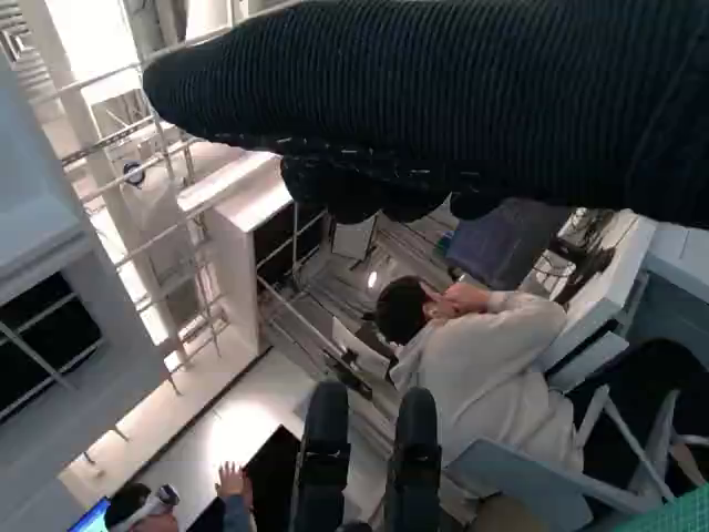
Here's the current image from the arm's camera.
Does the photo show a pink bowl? no
Find a seated person. Give the pixel, then the depth in mm. Answer 'not visible' if you can't see it. (471, 355), 1038mm
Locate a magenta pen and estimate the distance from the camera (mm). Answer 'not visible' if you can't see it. not visible
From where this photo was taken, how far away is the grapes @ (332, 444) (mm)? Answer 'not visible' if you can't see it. not visible
